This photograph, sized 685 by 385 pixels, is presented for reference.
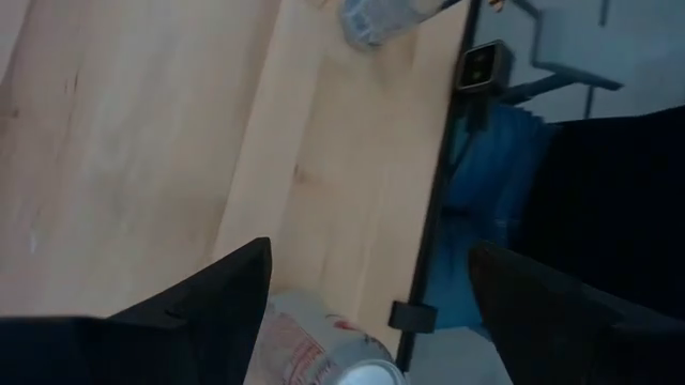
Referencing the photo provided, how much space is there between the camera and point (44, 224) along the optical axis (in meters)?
0.21

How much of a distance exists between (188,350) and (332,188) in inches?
9.89

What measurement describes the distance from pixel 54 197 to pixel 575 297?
0.27m

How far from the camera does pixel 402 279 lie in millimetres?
353

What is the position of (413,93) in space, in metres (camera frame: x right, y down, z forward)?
(0.069, -0.103, 0.348)

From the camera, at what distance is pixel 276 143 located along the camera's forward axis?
28.1cm

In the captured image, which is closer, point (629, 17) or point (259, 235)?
point (259, 235)

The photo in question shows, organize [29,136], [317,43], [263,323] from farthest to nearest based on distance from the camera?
[317,43], [263,323], [29,136]

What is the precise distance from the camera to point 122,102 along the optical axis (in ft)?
0.74

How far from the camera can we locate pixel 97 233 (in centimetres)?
22.3

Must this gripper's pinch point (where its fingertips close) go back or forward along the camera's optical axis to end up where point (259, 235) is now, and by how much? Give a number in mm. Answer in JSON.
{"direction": "forward", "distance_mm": 168}

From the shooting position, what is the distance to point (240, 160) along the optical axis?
0.876 ft

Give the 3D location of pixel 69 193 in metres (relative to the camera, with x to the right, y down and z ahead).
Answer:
(-0.173, -0.002, 0.215)

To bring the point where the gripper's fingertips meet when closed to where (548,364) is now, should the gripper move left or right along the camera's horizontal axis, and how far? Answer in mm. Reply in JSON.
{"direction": "right", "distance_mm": 32}

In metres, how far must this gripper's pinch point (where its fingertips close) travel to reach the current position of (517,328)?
0.04

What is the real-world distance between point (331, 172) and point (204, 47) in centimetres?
13.7

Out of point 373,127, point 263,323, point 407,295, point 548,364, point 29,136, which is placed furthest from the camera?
point 407,295

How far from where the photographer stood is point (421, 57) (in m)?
0.35

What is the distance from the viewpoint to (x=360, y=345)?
7.86 inches

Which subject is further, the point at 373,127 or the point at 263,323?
the point at 373,127

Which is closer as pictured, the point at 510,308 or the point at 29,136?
the point at 510,308

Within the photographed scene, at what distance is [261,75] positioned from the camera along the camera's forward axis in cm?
27.2

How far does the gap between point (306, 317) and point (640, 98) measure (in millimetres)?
2349

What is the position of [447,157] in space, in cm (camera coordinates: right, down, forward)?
(11.1, -4.1, 37.2)

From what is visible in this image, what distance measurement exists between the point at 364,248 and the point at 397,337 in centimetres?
10.5

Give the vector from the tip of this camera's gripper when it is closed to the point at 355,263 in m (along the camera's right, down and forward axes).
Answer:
(0.000, 0.044, 0.214)

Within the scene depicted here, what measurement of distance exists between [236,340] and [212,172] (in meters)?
0.20
